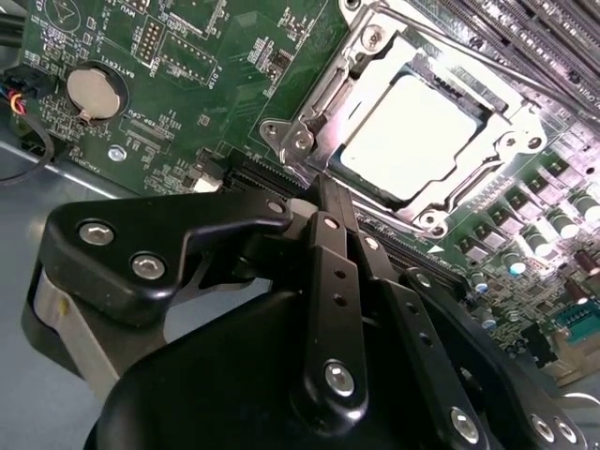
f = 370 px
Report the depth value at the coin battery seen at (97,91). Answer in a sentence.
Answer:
The depth of the coin battery seen at (97,91) is 14.2 cm.
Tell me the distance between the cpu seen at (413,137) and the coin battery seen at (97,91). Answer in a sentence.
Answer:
The vector from the cpu seen at (413,137) to the coin battery seen at (97,91) has a length of 12.4 cm.
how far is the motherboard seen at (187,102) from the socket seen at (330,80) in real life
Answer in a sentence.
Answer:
The distance separating the socket seen at (330,80) and the motherboard seen at (187,102) is roughly 5.8 cm.
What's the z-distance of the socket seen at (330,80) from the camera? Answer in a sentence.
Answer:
Measured from the camera, the socket seen at (330,80) is 13.7 cm away.
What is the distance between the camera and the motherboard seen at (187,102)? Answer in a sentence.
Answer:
The motherboard seen at (187,102) lies at roughly 14.9 cm from the camera.
